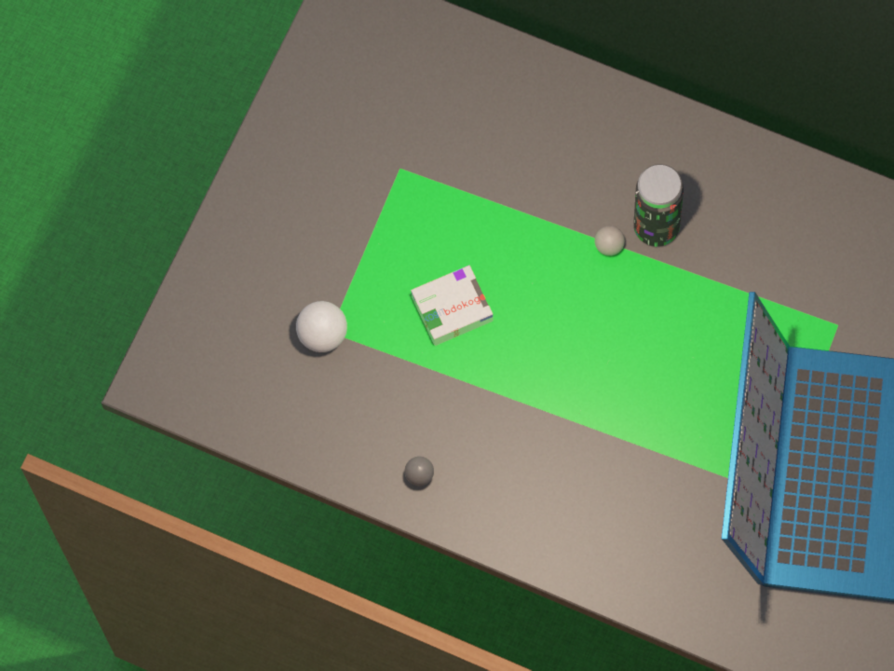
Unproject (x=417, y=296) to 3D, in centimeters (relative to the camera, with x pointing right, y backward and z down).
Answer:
(-3.8, -453.6, -5.1)

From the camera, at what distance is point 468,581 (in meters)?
5.284

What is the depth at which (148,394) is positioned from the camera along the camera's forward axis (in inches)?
178.51

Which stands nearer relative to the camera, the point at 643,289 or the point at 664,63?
the point at 643,289

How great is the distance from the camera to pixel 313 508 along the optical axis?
17.482 ft

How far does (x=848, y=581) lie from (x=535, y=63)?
0.828 metres

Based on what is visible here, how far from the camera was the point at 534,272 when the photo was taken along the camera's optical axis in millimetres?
4574

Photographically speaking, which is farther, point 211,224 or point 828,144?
point 828,144

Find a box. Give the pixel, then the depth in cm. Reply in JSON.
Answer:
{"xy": [452, 305], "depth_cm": 453.1}

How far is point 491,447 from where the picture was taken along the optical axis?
449.7cm

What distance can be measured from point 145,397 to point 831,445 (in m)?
0.896

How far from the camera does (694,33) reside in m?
4.898

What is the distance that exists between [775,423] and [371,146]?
667 millimetres

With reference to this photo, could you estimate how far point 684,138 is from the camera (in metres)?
4.630

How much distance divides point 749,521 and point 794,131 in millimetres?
911

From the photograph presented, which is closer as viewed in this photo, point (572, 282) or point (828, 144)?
point (572, 282)

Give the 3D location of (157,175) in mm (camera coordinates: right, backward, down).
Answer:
(-461, -5515, -255)

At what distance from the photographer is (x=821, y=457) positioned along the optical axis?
175.83 inches
